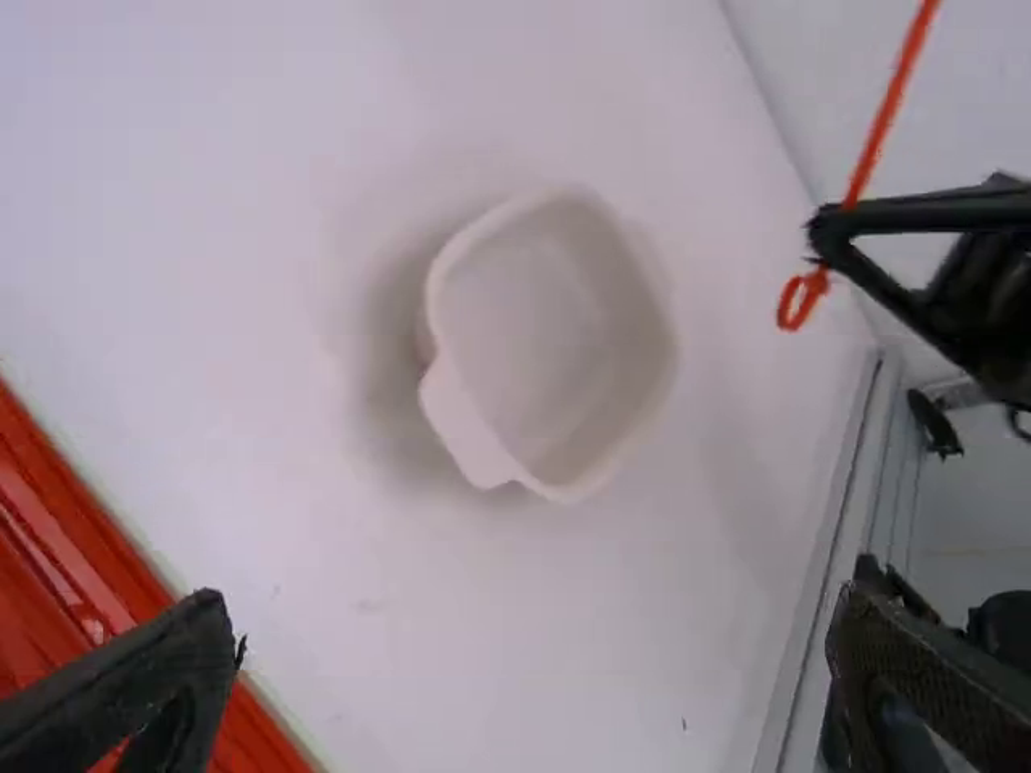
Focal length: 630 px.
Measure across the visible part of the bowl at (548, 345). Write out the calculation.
True size ≈ 14.6 cm
Edge pixels: (466, 226), (607, 466)
Size in the image = √((607 - 466)² + (466 - 226)²) = 278 px
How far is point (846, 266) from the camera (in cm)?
25.1
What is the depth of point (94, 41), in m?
0.242
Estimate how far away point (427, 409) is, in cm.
25.9
